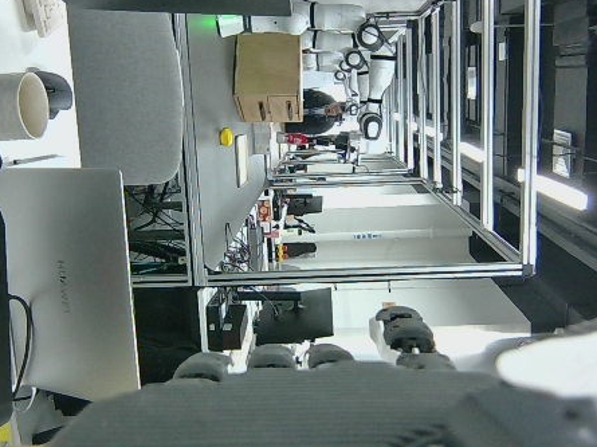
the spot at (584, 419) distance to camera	8.3 cm
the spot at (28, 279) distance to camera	86.5 cm
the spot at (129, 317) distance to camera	85.2 cm
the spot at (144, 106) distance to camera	120.4 cm
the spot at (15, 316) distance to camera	86.2 cm
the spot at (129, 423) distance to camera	9.4 cm
